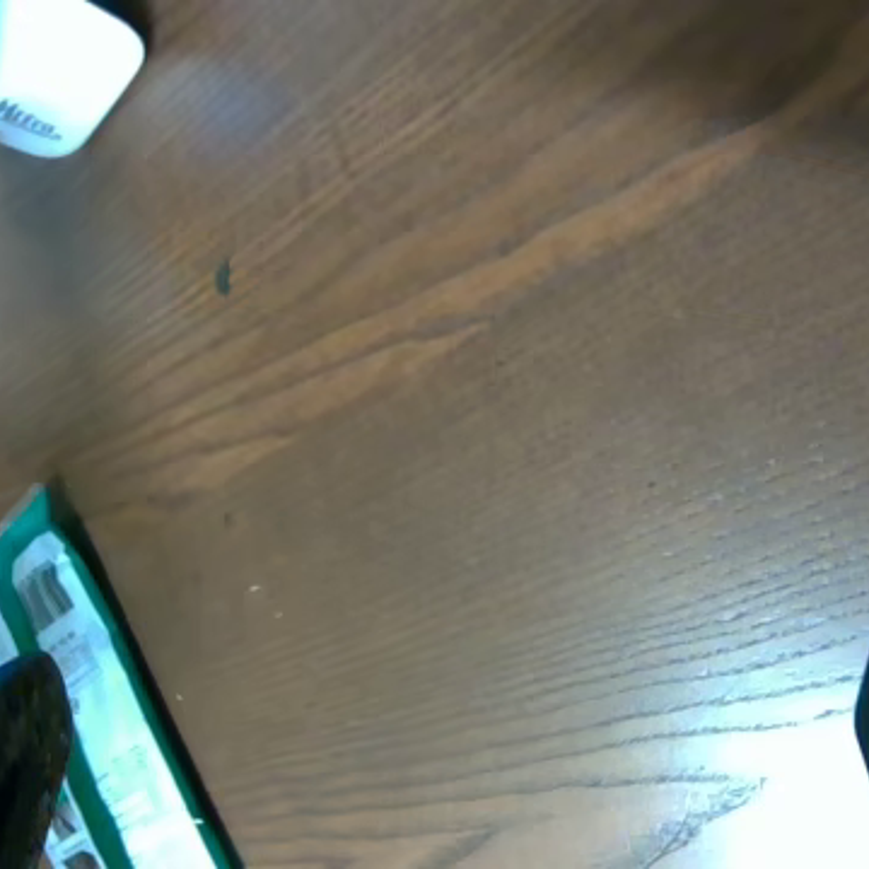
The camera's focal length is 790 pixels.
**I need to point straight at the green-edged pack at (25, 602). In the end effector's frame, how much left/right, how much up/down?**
237 millimetres left / 194 millimetres down

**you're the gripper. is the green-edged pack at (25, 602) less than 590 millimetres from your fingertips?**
yes

